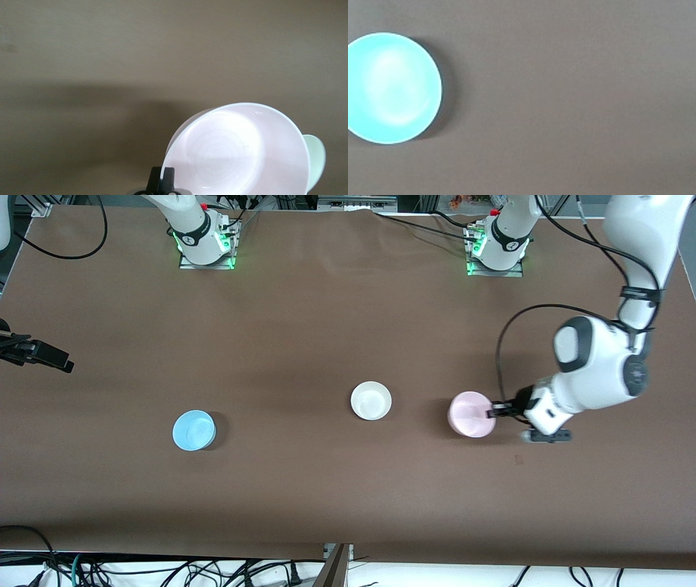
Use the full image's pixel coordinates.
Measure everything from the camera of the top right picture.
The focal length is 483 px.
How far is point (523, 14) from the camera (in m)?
0.547
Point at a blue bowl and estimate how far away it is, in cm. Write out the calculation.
Pixel: (385, 88)
Endpoints: (378, 143), (393, 34)
Size in the image = sqrt((393 - 378)^2 + (143 - 34)^2) = 110 px
Actual size ≈ 12.3 cm
Depth = focal length * actual size / size in the image = 483 * 12.3 / 110 = 54.0 cm
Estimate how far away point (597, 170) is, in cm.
57.5
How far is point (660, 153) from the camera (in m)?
0.573
